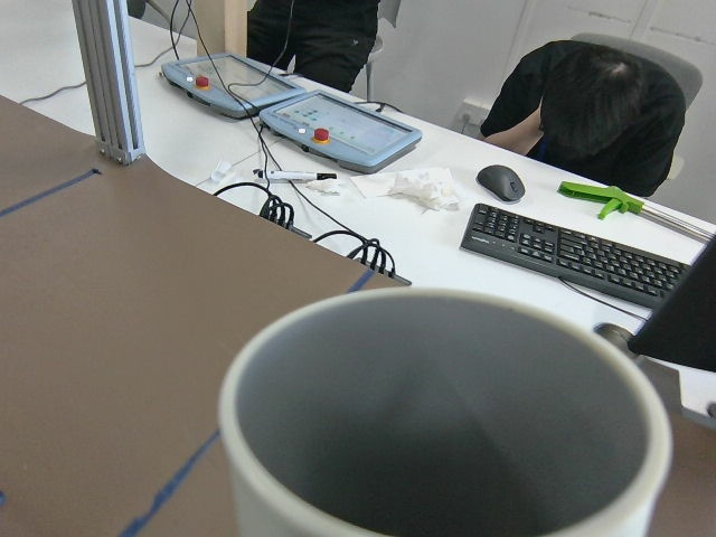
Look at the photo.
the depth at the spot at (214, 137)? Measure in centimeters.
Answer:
103.7 centimeters.
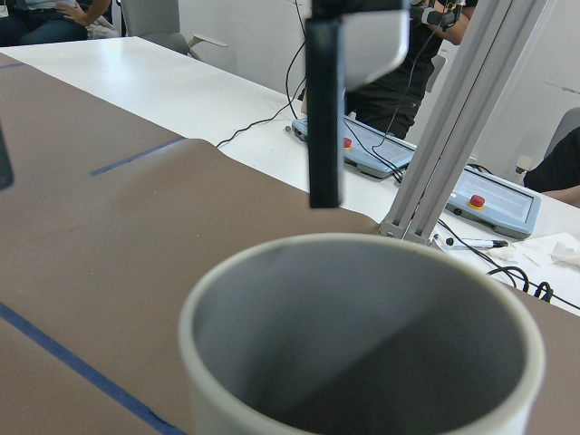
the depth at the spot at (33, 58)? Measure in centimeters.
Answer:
115.4 centimeters.
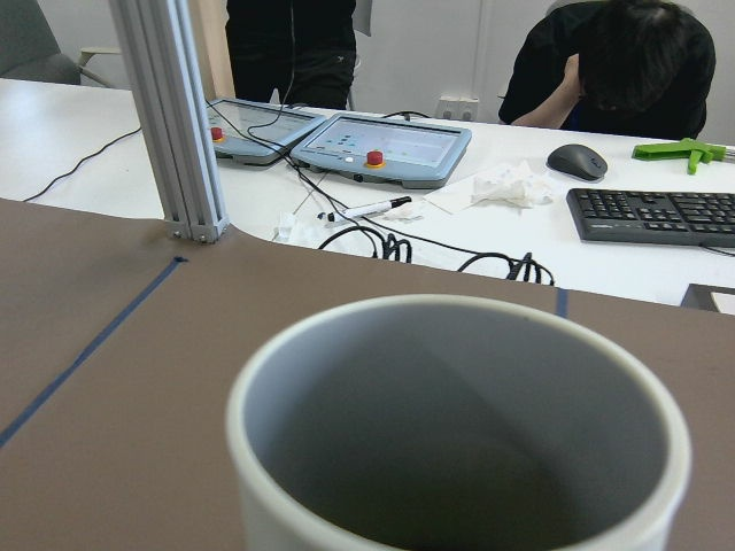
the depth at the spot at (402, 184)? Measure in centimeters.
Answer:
90.4 centimeters.
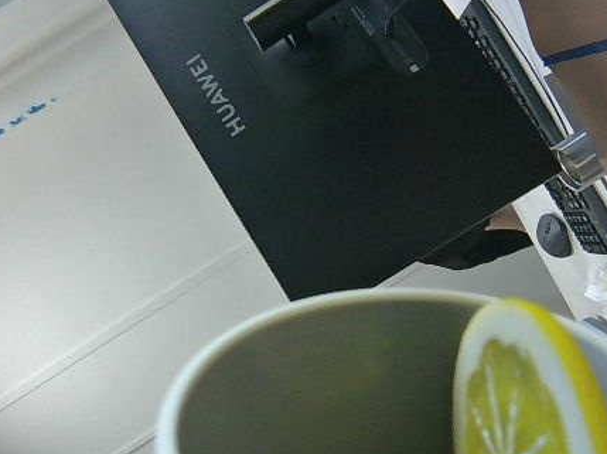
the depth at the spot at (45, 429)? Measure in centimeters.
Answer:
271.3 centimeters.
